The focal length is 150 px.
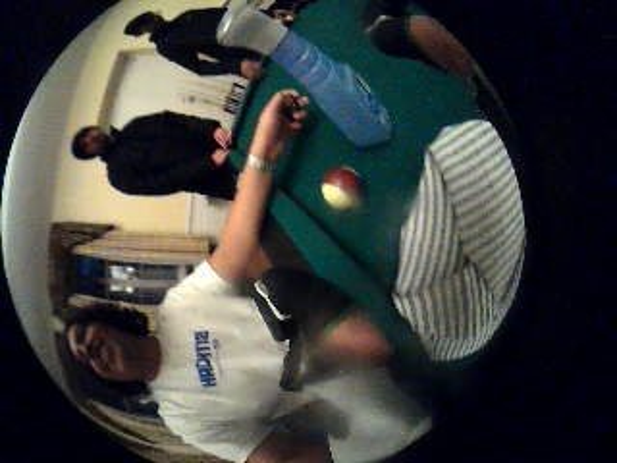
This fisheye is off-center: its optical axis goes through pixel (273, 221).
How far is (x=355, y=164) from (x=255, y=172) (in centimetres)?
18.0

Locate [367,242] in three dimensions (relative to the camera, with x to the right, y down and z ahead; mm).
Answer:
(128, 28, 183)

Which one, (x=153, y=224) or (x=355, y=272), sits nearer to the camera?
(x=355, y=272)

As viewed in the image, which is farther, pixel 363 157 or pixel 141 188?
pixel 141 188

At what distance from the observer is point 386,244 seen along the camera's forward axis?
0.525 ft

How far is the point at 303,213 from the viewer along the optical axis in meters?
0.250

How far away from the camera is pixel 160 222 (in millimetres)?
1808

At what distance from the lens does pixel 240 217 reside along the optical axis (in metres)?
0.319

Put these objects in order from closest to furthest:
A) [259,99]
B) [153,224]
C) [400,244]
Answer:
[400,244]
[259,99]
[153,224]

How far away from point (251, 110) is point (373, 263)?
71.2cm

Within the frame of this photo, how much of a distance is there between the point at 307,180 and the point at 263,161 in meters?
0.094

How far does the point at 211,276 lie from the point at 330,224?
324mm

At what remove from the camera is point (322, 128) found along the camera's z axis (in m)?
0.252

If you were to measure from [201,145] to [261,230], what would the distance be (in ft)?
2.105

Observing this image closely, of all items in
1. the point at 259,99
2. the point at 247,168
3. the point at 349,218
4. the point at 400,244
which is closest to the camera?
the point at 400,244

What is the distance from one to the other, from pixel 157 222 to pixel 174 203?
1.289 ft

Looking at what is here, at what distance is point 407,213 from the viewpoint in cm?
13.9

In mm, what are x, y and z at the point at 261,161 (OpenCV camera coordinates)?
(-23, -116, 273)

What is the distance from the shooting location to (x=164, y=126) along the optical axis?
553 millimetres

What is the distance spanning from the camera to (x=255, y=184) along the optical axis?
292 millimetres

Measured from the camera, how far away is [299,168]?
304 mm

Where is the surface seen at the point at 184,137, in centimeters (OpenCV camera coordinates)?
(-45.5, -42.6, 62.3)

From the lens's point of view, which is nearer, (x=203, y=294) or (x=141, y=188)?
(x=203, y=294)
